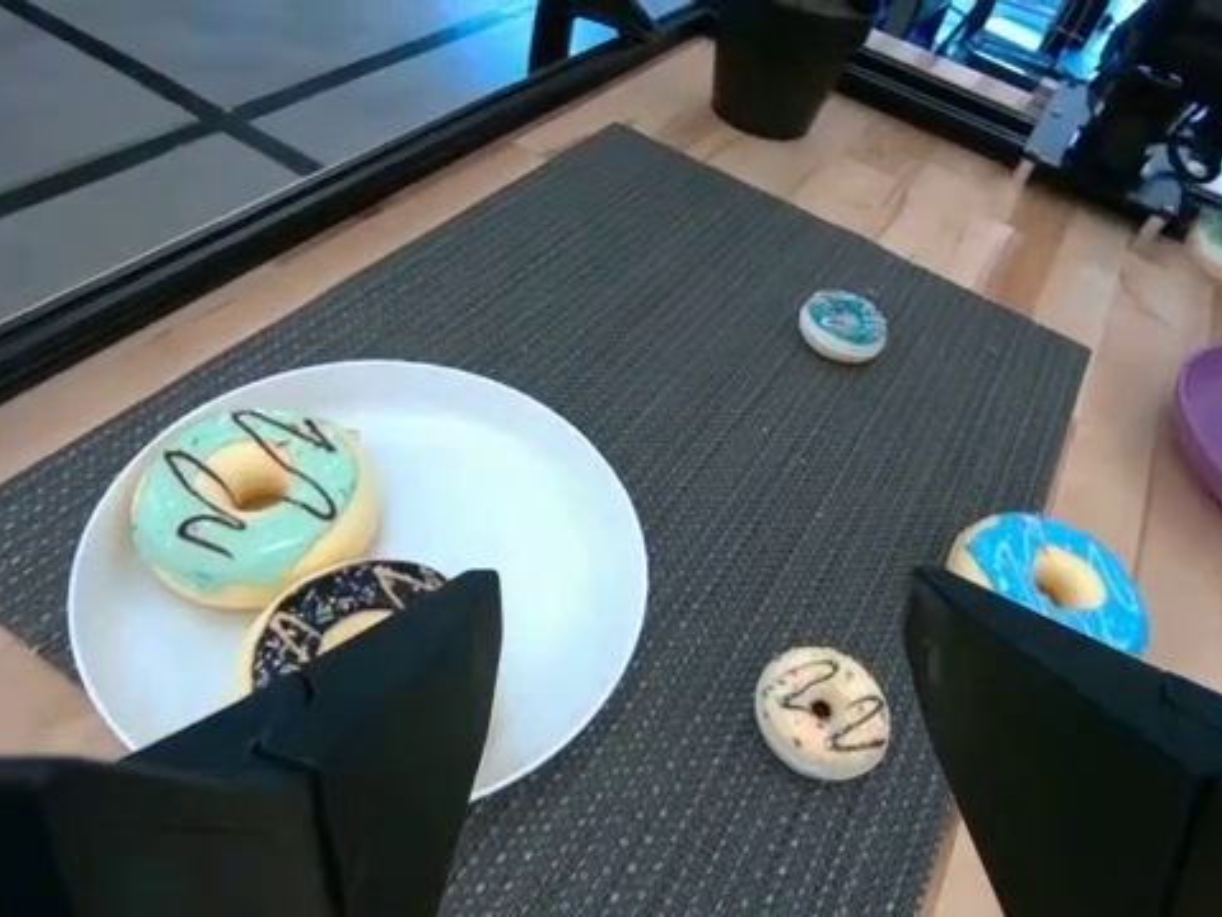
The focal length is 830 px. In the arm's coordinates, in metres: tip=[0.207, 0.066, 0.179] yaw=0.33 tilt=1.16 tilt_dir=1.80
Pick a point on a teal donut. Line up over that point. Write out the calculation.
Teal donut: at (248, 505)
Going straight down, the gripper lands: below the image
Error right in the image ~ -0.114 m
Error up in the image ~ 0.128 m
Image right, in the arm's axes = (cos(yaw), sin(yaw)) = (cos(0.33), sin(0.33)) = (0.946, 0.324)
Image up, in the arm's axes = (-sin(yaw), cos(yaw)) = (-0.324, 0.946)
Move = error right * image right + error up * image up = -0.114 * (0.946, 0.324) + 0.128 * (-0.324, 0.946) = (-0.149, 0.084) m
New position = tip + move = (0.207, 0.066) + (-0.149, 0.084) = (0.058, 0.150) m
Distance to move = sqrt((-0.149)**2 + 0.084**2) = 0.171 m
Lined up already (within 0.02 m)? 0.171 >= 0.02, so no
